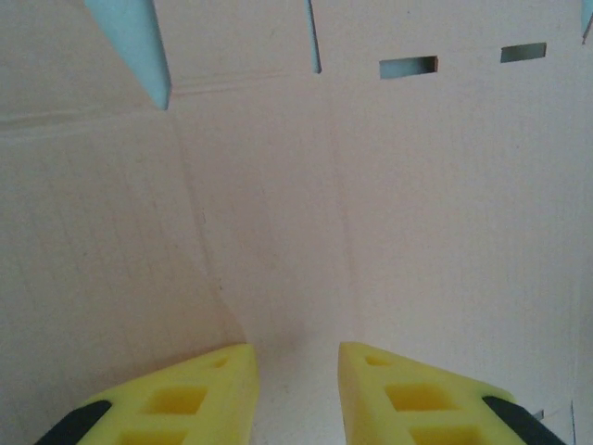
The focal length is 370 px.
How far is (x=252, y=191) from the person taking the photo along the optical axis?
0.09 meters

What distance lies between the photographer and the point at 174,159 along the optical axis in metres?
0.08

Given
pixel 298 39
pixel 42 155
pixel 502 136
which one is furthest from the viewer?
pixel 502 136

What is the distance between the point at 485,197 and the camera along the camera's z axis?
0.407 feet

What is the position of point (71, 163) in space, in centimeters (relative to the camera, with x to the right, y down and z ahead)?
(-4.3, -1.2, 7.0)

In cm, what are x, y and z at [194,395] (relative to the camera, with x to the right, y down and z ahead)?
(-1.9, 3.3, 7.0)

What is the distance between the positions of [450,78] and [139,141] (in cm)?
9.1

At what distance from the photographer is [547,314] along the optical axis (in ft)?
0.50

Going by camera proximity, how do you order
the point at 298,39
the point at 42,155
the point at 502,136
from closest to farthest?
the point at 42,155 < the point at 298,39 < the point at 502,136

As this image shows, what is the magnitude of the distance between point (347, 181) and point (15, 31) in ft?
0.25

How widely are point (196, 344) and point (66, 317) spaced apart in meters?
0.03

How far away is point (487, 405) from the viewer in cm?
6.1

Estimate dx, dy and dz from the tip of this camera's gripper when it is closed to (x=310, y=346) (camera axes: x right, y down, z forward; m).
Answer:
(0.005, -0.001, 0.010)

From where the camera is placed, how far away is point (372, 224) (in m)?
0.10

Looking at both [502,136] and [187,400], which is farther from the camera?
[502,136]

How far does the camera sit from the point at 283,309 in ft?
0.32

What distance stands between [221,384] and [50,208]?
1.80 inches

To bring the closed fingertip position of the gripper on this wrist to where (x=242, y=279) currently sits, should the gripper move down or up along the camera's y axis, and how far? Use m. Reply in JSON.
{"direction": "up", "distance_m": 0.022}

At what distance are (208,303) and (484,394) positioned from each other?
5.8cm

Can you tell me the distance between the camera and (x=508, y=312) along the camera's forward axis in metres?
0.14

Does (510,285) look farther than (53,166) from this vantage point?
Yes

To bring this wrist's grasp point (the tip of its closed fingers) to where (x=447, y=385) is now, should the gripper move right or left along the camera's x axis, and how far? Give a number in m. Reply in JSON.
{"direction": "right", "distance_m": 0.029}

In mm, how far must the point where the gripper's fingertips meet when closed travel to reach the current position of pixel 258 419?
21

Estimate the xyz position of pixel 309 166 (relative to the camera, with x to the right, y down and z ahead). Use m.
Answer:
(0.005, -0.015, 0.094)

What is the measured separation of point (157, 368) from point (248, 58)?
0.07 m

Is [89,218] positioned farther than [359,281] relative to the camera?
No

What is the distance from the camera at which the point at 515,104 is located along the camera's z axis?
0.402 ft
